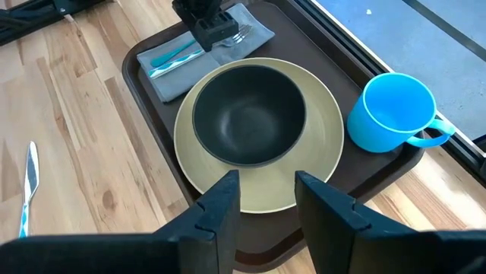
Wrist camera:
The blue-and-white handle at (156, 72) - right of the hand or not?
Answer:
no
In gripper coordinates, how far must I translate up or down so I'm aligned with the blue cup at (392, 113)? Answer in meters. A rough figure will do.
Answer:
down 0.04 meters
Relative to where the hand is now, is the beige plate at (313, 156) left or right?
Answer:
right
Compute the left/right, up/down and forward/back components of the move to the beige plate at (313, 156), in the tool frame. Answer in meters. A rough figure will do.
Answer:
right 0.09 meters, down 0.10 meters, forward 0.24 meters
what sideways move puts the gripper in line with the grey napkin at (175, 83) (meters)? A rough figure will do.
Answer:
left 0.14 meters
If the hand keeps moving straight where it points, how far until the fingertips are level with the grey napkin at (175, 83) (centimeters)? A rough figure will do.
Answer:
35 centimeters
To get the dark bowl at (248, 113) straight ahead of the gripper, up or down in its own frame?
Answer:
down
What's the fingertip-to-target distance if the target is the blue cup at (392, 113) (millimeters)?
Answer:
332 millimeters
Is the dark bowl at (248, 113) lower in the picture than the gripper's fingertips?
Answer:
no
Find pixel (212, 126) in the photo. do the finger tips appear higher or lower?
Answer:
lower
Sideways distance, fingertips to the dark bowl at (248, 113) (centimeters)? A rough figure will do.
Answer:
left 1 centimeter
